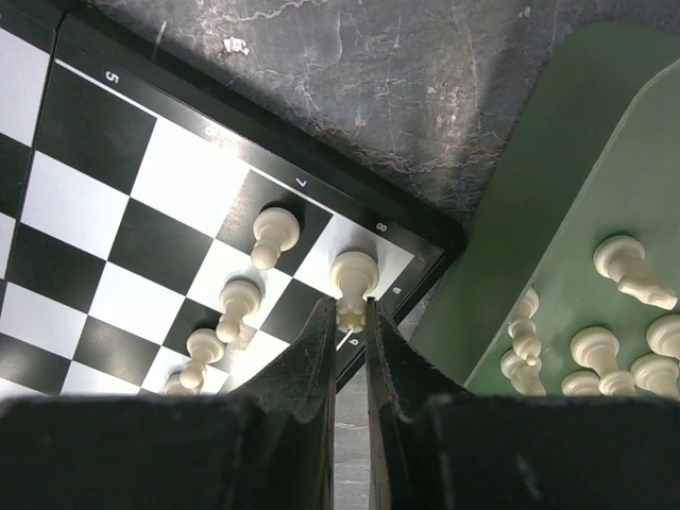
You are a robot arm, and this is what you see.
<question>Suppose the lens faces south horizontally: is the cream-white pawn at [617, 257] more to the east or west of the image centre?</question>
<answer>west</answer>
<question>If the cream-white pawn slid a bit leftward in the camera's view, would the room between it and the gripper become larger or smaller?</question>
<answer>smaller</answer>
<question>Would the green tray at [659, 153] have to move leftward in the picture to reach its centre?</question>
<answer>yes</answer>
